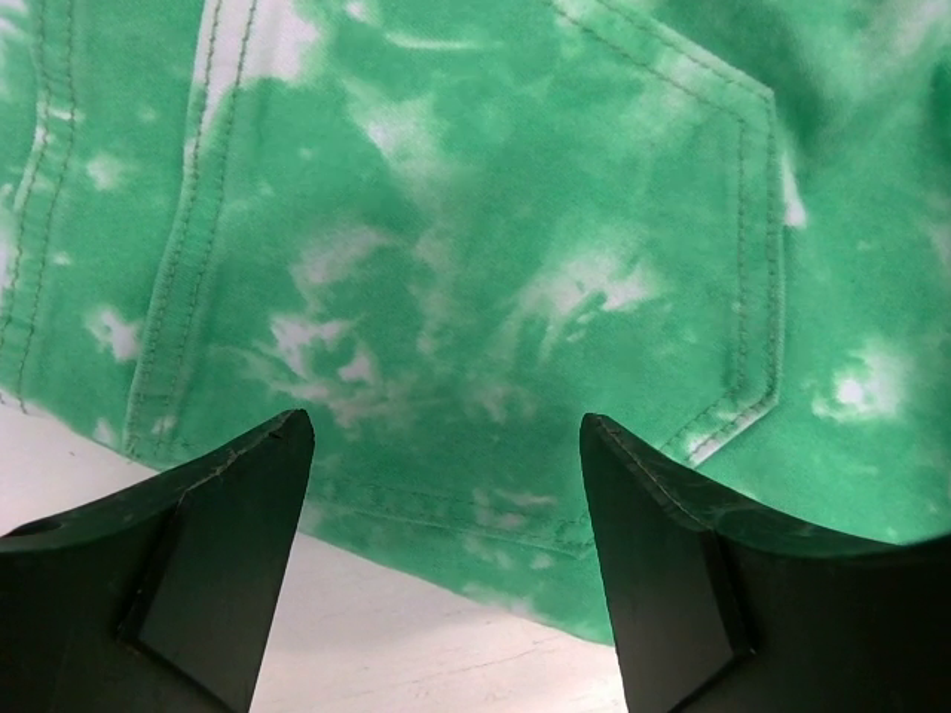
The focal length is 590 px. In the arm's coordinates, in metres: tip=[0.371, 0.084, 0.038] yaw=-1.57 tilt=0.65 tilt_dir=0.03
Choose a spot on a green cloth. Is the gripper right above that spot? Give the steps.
Green cloth: at (453, 229)
Going straight down, the gripper lands at: (447, 405)
Offset right in the picture ≈ 0.003 m
Offset up in the picture ≈ 0.050 m
Picture right, in the arm's axes = (cos(yaw), sin(yaw)) = (cos(-1.57), sin(-1.57)) = (0.001, -1.000)
Picture up, in the arm's axes = (-sin(yaw), cos(yaw)) = (1.000, 0.001)
Move = offset right × picture right + offset up × picture up = 0.003 × (0.001, -1.000) + 0.050 × (1.000, 0.001) = (0.050, -0.003) m
Target = tip + move = (0.371, 0.084) + (0.050, -0.003) = (0.421, 0.081) m
Distance to move = √(0.050² + (-0.003)²) = 0.050 m
Lined up (within 0.02 m)? 0.050 ≥ 0.02, so no
